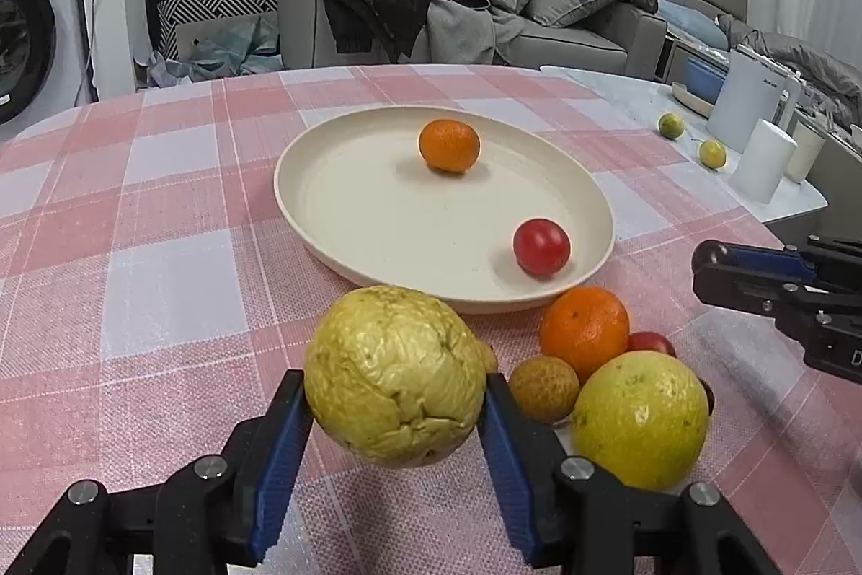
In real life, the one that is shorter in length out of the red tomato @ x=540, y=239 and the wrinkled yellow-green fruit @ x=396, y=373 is the red tomato.
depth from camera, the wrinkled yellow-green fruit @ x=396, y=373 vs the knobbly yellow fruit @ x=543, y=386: closer
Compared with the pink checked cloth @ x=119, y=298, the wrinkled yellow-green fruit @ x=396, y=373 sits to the right in the photo.
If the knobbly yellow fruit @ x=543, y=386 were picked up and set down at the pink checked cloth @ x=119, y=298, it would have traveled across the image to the left.
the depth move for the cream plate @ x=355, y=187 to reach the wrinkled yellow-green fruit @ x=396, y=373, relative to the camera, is closer
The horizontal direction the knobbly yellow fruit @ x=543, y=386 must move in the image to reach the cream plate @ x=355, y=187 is left.
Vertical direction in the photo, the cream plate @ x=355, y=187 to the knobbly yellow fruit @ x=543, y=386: down.
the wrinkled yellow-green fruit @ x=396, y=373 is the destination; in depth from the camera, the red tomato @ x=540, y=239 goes closer
